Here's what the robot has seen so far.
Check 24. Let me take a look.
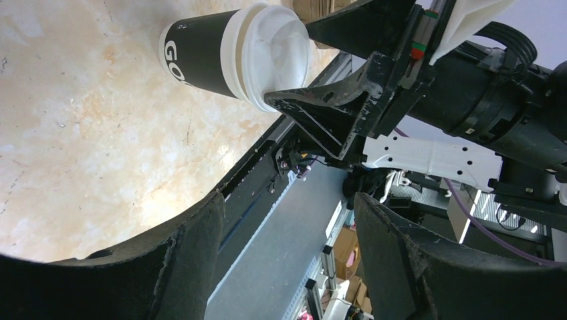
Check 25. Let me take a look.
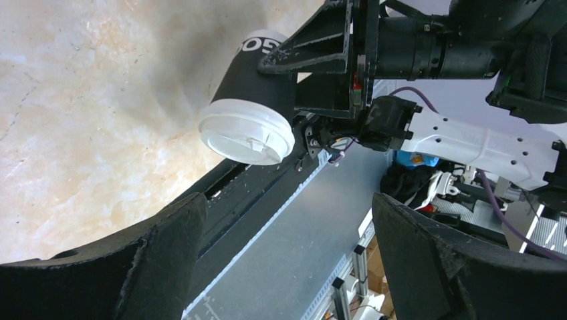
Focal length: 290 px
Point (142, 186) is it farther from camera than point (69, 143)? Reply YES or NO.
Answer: YES
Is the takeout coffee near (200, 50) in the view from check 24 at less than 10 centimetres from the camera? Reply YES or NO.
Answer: NO
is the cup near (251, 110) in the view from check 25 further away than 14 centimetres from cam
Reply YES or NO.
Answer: YES
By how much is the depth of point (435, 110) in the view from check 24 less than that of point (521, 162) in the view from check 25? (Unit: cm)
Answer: 22.0 centimetres
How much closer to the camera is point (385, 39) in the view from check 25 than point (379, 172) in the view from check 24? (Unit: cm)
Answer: 71.2 centimetres
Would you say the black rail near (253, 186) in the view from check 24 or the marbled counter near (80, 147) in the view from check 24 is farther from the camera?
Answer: The black rail
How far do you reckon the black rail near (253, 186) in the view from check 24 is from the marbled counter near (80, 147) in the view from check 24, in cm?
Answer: 28.0 centimetres
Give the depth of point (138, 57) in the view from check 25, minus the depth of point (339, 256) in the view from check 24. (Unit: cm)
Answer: -83.0 centimetres
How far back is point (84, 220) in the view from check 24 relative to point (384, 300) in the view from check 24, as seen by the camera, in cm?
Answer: 15.9 centimetres
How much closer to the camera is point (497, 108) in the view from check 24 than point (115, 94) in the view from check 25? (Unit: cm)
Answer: 9.2 centimetres
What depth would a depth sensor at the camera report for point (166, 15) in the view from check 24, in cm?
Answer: 28.6 centimetres
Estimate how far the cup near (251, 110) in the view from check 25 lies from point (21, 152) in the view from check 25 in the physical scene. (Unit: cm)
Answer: 17.8 centimetres
